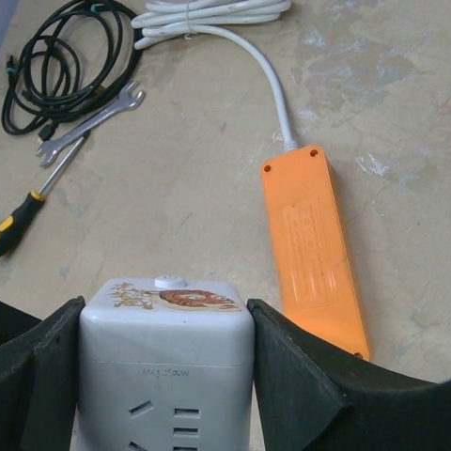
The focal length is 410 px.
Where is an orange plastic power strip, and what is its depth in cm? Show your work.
Location: (317, 282)
Edge pixels: (276, 266), (346, 251)
Apparent span = sqrt((346 - 276)**2 + (266 - 251)**2) = 72 px
True span ~ 4.8 cm
Depth = focal length * true span / apparent span = 410 * 4.8 / 72 = 27.3 cm
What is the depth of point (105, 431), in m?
0.12
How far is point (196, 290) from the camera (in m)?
0.14
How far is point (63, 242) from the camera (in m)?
0.47
